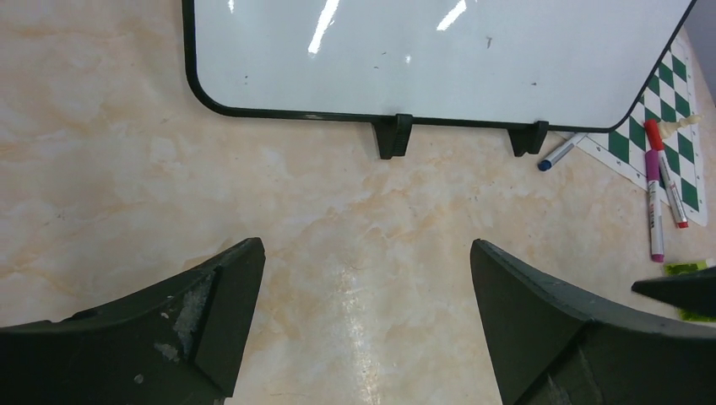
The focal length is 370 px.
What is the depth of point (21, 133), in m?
0.190
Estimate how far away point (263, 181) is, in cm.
24.0
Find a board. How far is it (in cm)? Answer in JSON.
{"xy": [667, 101], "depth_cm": 52.0}
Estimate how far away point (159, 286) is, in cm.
9.5
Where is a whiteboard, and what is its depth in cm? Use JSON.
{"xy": [493, 61], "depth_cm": 27.6}
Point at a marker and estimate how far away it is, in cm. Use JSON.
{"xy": [652, 128], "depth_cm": 46.5}
